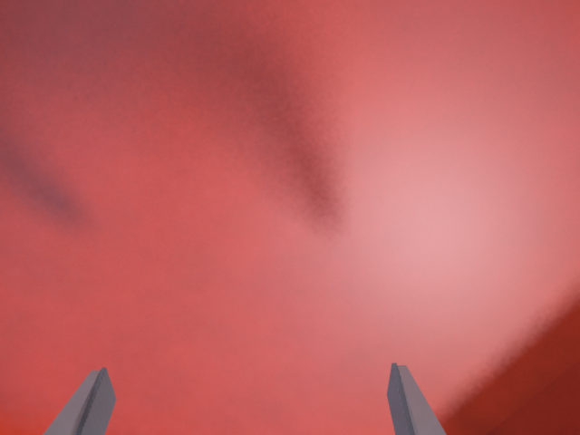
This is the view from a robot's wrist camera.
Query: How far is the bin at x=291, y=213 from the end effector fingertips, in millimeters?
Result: The gap is 51 mm.
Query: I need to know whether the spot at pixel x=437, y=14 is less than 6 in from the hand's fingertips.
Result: yep
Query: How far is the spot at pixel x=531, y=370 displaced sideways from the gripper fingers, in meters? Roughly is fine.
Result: 0.11 m to the right, more or less.
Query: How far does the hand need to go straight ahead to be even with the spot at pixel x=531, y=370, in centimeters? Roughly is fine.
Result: 4 cm more.
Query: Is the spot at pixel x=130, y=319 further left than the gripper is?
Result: yep
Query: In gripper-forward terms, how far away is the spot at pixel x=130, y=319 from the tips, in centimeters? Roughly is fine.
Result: The spot at pixel x=130, y=319 is 4 cm ahead.
